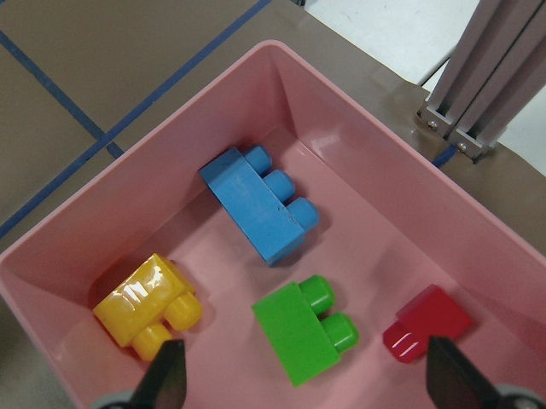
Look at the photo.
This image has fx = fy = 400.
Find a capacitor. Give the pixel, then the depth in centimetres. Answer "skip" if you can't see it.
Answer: skip
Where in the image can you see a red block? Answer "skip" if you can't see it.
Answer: <426, 322>
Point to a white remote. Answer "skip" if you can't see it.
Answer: skip
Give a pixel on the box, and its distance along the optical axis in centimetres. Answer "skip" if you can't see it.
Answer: <281, 51>, 27.8cm
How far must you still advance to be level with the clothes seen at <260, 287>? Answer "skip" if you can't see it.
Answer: skip
